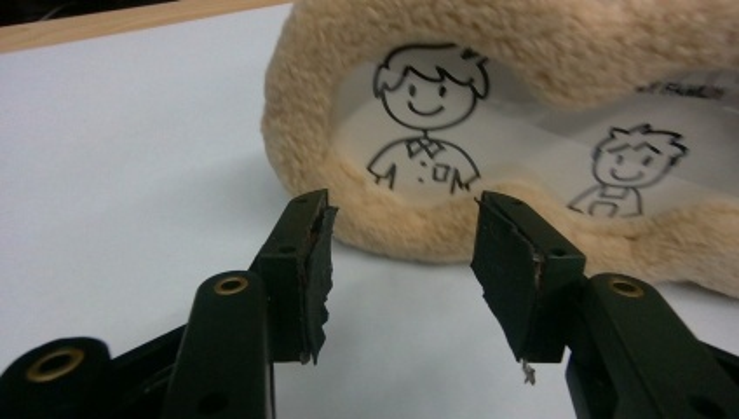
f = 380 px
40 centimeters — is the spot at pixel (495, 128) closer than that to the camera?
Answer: Yes.
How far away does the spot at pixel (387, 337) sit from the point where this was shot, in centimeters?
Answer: 16.2 centimeters or so.
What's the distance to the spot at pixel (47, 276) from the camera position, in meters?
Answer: Approximately 0.170 meters.
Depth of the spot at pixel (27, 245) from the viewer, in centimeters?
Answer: Somewhere near 17.9 centimeters.
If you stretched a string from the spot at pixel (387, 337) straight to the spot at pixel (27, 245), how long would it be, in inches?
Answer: About 6.9 inches, straight-line.
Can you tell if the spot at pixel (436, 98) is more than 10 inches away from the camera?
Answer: No.
